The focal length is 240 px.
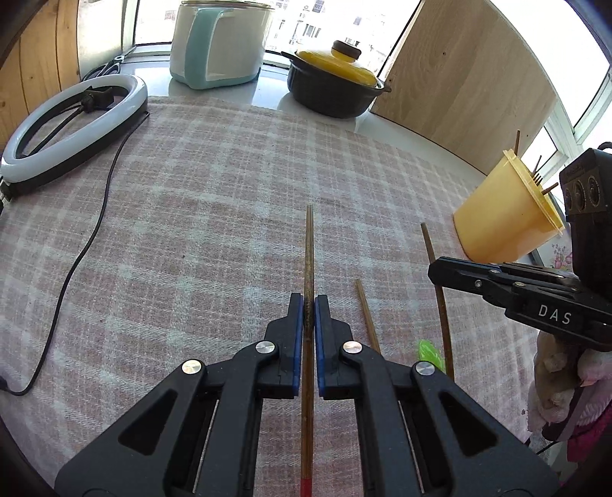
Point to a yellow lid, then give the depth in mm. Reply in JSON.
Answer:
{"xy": [326, 62], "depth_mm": 274}

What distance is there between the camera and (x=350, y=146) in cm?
30.7

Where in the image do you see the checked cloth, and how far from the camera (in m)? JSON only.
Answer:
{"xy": [191, 229], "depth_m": 0.169}

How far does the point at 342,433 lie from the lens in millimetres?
123

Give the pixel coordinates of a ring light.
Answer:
(73,119)

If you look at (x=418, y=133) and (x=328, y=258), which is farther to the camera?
(x=418, y=133)

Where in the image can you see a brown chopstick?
(308, 251)

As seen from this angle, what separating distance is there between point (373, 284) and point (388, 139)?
297mm

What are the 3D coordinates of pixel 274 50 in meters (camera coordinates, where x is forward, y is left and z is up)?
(0.412, 0.074, 0.444)

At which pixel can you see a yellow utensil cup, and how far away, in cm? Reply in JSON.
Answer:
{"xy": [500, 214], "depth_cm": 21.6}

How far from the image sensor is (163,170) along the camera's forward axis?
18.8 centimetres

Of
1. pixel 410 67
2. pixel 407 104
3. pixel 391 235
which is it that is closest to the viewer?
pixel 391 235

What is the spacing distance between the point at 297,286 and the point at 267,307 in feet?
0.097

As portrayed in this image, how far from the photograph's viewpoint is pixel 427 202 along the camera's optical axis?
303 mm

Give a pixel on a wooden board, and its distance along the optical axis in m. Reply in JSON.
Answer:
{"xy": [471, 80], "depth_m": 0.337}

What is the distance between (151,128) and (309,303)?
26.4cm

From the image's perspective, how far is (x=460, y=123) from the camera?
43.2 centimetres

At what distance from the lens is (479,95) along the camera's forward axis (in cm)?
36.3

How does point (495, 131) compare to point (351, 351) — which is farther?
point (495, 131)

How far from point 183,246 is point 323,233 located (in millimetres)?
118

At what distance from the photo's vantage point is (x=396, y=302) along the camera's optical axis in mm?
196

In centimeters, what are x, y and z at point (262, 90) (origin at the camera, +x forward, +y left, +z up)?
(33.5, 7.5, 25.6)

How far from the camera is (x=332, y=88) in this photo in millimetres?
293
